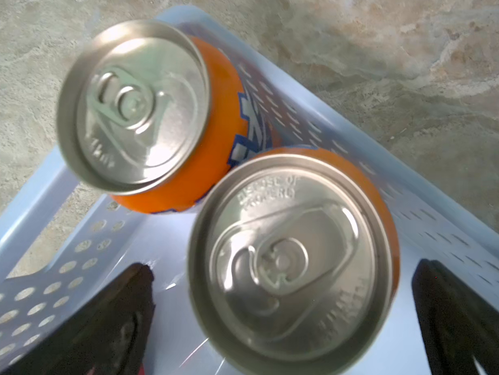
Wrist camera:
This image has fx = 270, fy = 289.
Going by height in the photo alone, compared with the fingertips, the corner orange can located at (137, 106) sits higher.
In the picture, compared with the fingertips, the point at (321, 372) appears lower.
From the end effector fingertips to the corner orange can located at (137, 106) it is 3.3in.
